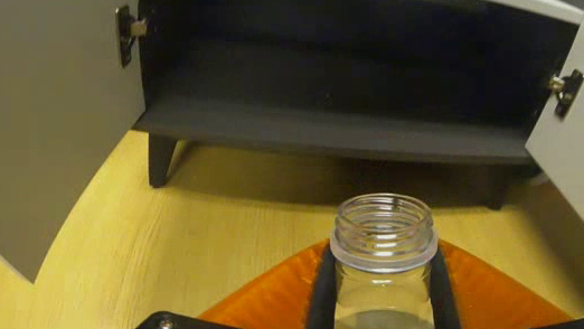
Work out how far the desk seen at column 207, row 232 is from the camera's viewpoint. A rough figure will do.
40 centimetres.
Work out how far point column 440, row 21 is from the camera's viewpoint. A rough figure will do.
48 centimetres.
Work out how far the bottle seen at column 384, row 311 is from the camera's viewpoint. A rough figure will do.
13 centimetres.
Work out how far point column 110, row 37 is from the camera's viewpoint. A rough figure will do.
25 centimetres.
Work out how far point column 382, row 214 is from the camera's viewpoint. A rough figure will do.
14 centimetres.
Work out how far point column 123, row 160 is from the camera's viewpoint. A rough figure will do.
47 centimetres.
